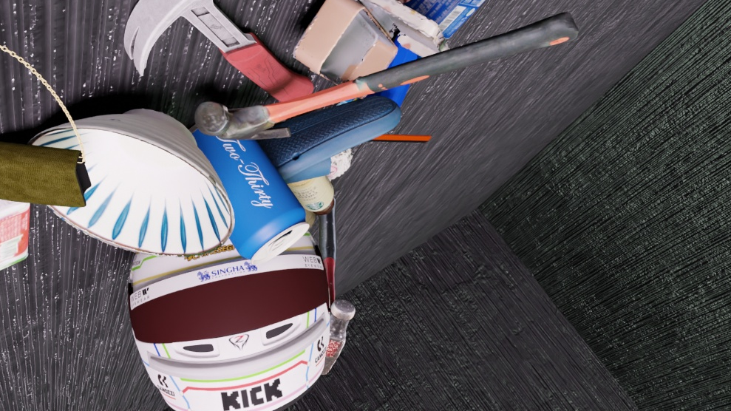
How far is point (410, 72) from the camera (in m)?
0.60
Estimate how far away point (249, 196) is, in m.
0.65
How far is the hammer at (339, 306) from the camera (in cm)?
97.5
